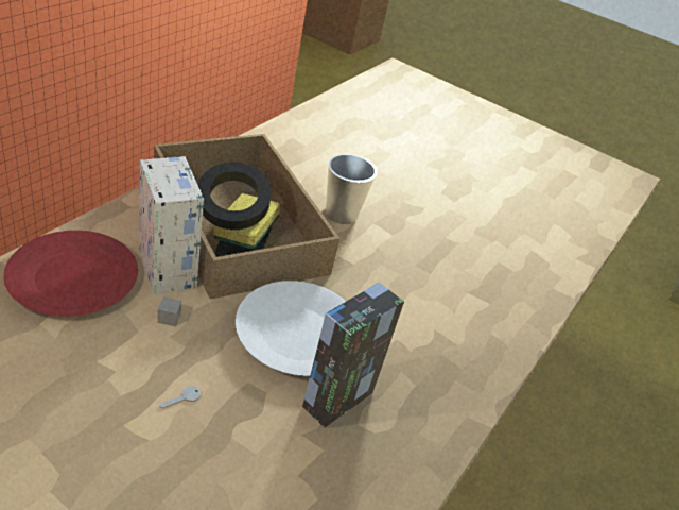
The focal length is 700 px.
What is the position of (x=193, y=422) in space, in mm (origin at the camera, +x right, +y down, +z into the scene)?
(-178, 204, 844)

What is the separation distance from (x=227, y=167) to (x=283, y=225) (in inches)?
5.55

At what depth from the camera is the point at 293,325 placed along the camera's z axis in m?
0.994

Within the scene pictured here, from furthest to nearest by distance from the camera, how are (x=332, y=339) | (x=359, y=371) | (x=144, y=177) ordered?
1. (x=144, y=177)
2. (x=359, y=371)
3. (x=332, y=339)

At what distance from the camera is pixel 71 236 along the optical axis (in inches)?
40.63

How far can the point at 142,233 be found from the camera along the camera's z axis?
1011mm

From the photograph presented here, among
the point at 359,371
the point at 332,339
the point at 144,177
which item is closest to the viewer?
the point at 332,339

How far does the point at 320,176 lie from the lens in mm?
1304

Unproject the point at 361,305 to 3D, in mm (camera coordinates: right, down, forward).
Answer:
(25, 58, 805)

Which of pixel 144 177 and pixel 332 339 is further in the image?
pixel 144 177

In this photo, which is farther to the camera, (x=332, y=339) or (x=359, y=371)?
(x=359, y=371)

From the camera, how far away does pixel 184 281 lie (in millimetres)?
999

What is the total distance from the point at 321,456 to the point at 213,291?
29.4 centimetres

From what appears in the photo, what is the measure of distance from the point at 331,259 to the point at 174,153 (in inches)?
13.22

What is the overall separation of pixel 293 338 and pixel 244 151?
41.2 cm

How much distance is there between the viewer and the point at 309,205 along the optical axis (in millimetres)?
1113

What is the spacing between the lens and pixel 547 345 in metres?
1.070

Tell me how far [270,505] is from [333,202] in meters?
0.546

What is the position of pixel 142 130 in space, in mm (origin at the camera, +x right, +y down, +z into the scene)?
(-445, -282, 1559)

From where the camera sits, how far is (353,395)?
0.884 meters

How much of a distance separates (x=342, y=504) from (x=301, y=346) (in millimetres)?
235

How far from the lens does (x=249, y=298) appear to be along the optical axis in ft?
3.273
